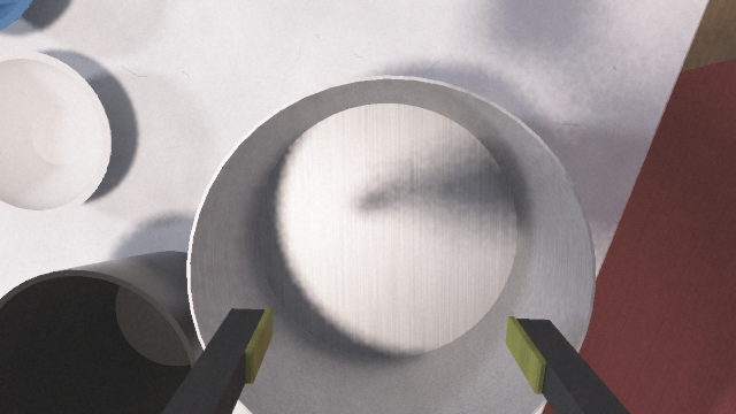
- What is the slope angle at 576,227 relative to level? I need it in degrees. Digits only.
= 90
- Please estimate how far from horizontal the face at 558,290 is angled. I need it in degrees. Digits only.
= 90
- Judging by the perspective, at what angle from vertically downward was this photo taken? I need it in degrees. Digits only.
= 8
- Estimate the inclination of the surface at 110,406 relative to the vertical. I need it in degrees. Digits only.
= 9
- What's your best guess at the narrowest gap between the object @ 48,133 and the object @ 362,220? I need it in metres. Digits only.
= 0.080
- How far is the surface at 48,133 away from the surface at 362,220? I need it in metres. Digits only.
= 0.192
